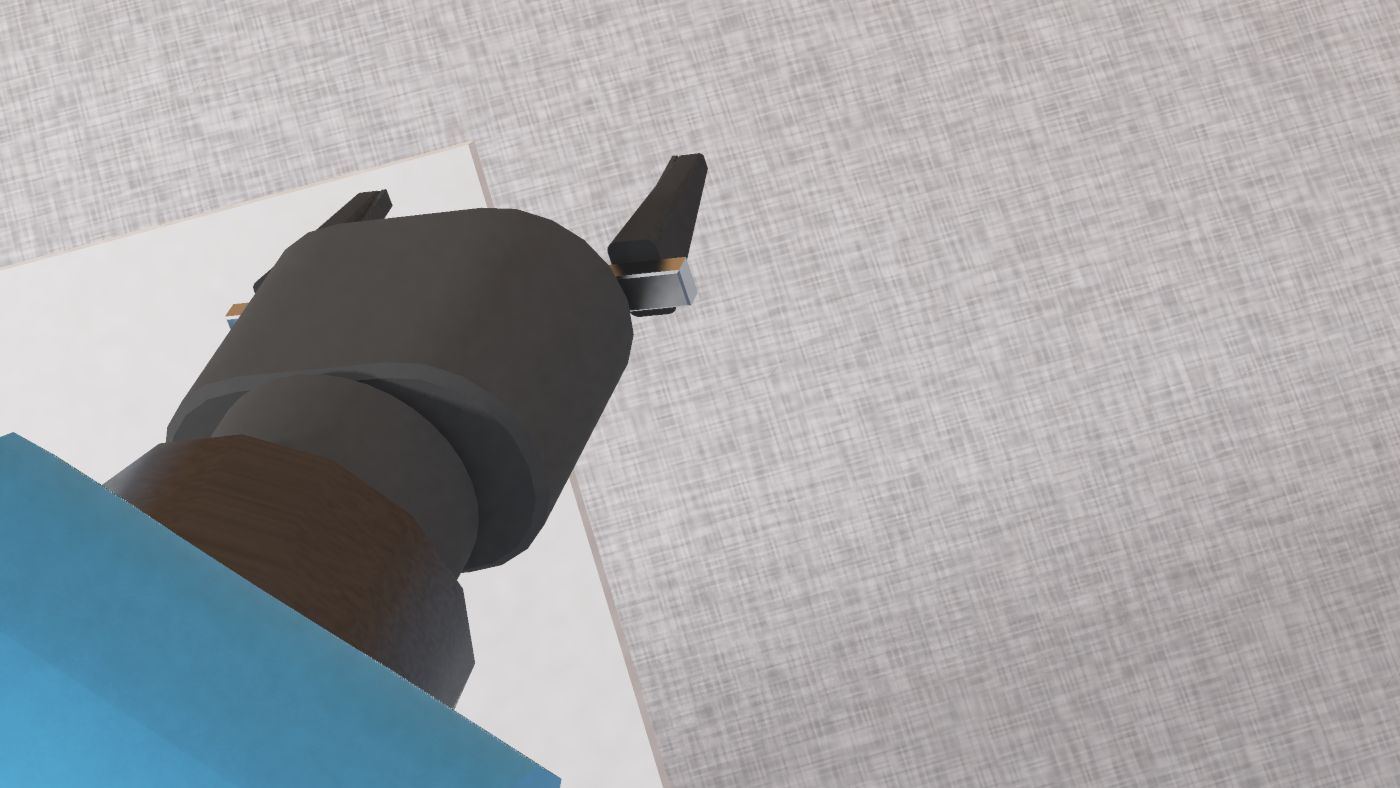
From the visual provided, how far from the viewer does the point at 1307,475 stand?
1.69 metres

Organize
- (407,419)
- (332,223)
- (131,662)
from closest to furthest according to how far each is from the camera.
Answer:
(131,662) < (407,419) < (332,223)

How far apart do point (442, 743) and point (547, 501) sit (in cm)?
11.1

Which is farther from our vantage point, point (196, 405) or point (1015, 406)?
point (1015, 406)

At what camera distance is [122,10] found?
1791 millimetres

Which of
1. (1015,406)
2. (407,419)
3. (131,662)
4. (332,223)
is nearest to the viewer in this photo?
(131,662)

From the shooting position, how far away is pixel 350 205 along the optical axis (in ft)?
2.65

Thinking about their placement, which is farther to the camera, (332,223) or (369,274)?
(332,223)

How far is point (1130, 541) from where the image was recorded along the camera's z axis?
5.505ft

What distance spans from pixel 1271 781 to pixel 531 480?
992 mm

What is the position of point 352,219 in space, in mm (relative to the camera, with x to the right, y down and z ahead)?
(-78, -39, 801)

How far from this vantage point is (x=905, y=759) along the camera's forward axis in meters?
1.64

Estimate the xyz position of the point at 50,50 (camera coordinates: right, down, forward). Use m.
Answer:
(-0.323, -0.171, 1.783)

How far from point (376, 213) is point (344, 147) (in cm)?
96.1

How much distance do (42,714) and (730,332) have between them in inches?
45.14

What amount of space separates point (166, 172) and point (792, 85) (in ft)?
1.02

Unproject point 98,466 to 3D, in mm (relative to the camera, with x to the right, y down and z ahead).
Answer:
(-156, 19, 931)

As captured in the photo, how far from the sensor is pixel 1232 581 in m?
1.67

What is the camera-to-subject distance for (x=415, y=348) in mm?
698

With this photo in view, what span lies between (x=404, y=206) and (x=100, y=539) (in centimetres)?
35.7

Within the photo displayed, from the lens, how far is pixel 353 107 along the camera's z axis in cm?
176.9

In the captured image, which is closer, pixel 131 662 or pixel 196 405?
pixel 131 662

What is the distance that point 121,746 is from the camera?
1.907 ft
